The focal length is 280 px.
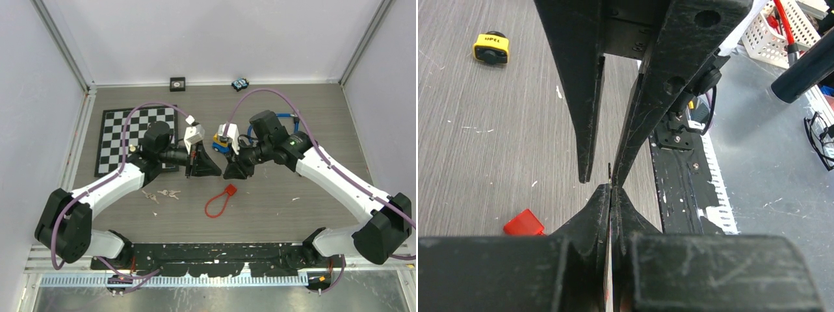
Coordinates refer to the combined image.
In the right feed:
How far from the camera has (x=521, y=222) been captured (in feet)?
1.001

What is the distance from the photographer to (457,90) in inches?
14.97

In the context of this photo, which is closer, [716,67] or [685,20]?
[685,20]

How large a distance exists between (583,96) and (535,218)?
0.232 m

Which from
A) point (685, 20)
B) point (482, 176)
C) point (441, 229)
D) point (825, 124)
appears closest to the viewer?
point (685, 20)

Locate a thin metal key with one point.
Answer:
(609, 172)

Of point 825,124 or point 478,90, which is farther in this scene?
point 825,124

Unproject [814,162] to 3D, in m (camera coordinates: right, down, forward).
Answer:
(0.406, 0.013, 0.618)

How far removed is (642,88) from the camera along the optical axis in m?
0.118

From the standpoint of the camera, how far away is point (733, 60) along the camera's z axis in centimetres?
72.4

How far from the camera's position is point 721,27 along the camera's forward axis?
8.8 cm

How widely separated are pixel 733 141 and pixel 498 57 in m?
0.439

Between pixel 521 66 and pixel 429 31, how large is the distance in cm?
14.2

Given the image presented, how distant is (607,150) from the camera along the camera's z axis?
427 mm

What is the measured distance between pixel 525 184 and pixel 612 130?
6.55 inches

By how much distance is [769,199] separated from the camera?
0.502m

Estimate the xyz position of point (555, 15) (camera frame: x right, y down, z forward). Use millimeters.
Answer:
(-23, -46, 91)

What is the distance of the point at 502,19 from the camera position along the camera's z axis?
48.9 cm
